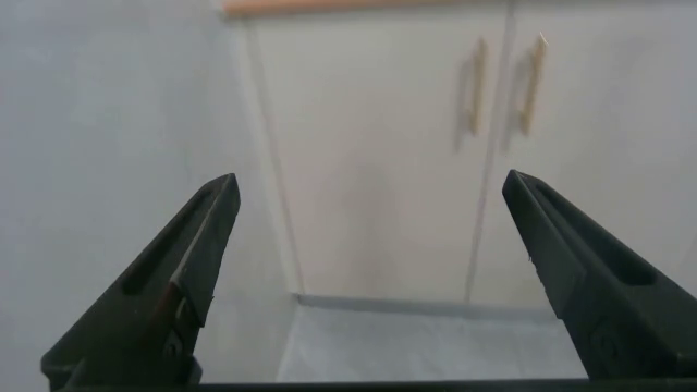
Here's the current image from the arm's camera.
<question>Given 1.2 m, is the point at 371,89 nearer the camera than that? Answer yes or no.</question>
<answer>yes</answer>
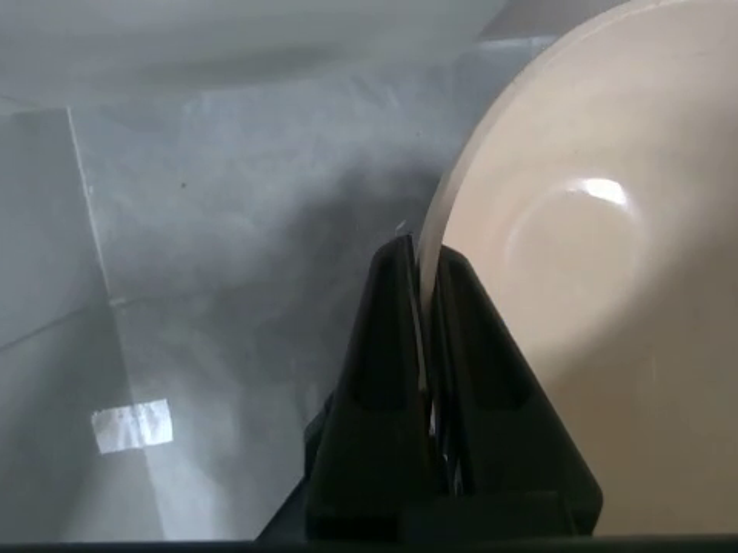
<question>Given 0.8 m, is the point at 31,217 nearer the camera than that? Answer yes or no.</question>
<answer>yes</answer>
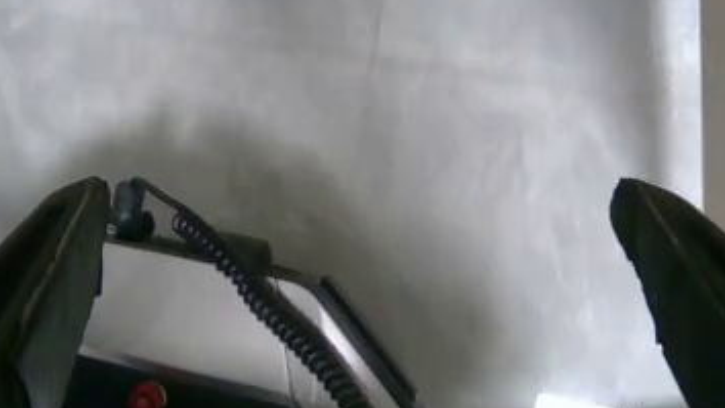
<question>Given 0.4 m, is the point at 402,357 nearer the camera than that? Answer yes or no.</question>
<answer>no</answer>
